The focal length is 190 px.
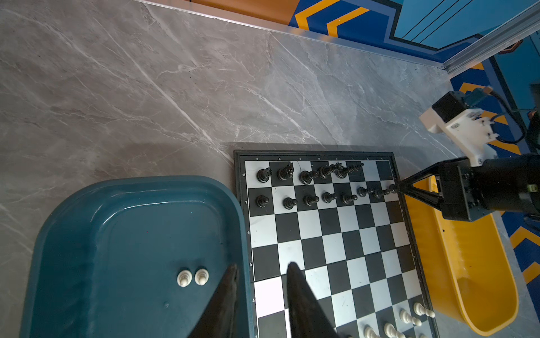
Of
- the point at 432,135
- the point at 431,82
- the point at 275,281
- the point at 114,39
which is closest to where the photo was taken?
the point at 275,281

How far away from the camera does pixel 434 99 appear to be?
512 millimetres

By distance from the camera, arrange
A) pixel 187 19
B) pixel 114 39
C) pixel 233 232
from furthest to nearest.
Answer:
pixel 187 19 → pixel 114 39 → pixel 233 232

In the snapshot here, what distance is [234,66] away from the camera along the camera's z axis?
0.32 metres

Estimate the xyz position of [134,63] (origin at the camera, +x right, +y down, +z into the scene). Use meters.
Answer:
(-0.183, -0.135, 0.267)

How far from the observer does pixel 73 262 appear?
0.17 metres

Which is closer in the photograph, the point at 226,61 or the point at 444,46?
the point at 226,61

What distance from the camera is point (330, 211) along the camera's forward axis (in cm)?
29.1

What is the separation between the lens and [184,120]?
10.67 inches

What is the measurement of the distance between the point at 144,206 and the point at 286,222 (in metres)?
0.18

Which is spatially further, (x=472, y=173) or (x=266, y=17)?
(x=266, y=17)

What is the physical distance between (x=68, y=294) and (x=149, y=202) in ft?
0.31

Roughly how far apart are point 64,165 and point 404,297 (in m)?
0.50

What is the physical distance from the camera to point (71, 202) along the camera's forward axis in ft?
0.51

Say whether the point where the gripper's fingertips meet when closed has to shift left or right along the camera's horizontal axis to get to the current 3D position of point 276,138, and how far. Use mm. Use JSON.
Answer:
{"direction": "right", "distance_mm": 23}

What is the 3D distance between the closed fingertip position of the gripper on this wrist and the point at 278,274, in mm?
170

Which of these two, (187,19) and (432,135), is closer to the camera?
(187,19)

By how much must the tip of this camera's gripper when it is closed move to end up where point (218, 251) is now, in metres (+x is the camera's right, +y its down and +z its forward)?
(-0.057, 0.051, 0.147)

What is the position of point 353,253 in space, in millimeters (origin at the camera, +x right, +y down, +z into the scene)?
(137, 124, 287)

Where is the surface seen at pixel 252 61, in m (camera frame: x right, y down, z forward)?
(-0.019, -0.174, 0.338)

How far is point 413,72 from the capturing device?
510 mm

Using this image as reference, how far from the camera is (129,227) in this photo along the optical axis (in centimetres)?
21.6

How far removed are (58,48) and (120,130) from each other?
0.410 ft

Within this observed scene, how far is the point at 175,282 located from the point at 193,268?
0.074 feet

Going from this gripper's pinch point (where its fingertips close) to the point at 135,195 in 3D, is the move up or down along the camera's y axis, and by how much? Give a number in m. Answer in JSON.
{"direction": "up", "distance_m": 0.020}

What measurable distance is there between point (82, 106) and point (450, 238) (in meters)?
0.67

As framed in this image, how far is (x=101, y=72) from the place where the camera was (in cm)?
25.0
